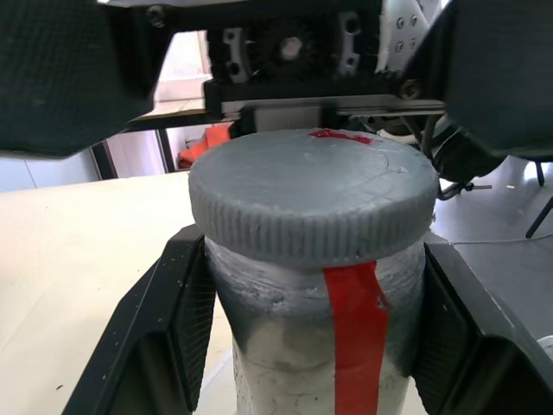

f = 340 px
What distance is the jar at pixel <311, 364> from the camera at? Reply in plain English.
It's roughly 2.6 inches from the lens.
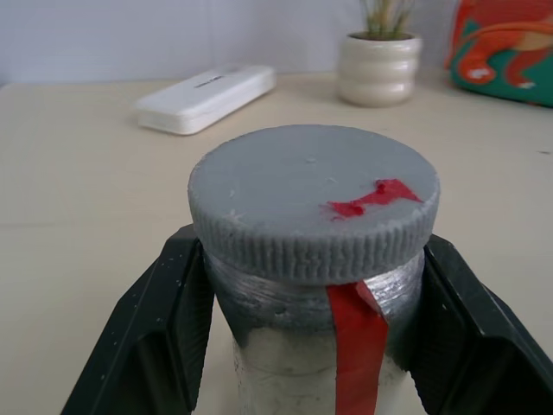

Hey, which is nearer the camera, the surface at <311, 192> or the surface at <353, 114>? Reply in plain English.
The surface at <311, 192> is nearer.
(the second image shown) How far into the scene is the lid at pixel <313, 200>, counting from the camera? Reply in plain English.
I'd say 2.4 inches.
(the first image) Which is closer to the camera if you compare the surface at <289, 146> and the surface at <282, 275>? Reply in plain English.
The surface at <282, 275>.
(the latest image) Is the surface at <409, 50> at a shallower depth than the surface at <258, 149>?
no
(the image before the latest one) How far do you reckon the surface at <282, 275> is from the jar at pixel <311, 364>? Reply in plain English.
About 0.8 inches apart.
